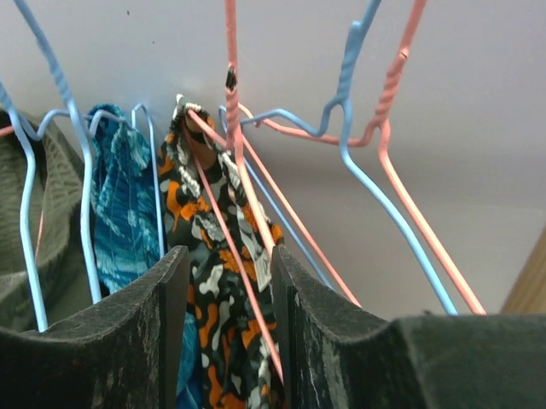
I'd like the distance from the camera to pixel (x=148, y=79). (in cm) No need to be exact.
roughly 35 cm

What depth does the camera see pixel (x=332, y=87) at in cm? No need to be exact.
roughly 33 cm

How far is pixel (x=332, y=87) away from pixel (x=13, y=243) in cm? No need to be exact.
roughly 32 cm

What's the distance to pixel (x=13, y=243) from the camera position in cm? No need to be exact.
roughly 31 cm

Between pixel (x=71, y=249) and pixel (x=20, y=311), what's the distance in cm? No need to be exact.
roughly 6 cm

Which one is farther, camera-wise: pixel (x=71, y=249) or pixel (x=213, y=262)?
pixel (x=213, y=262)

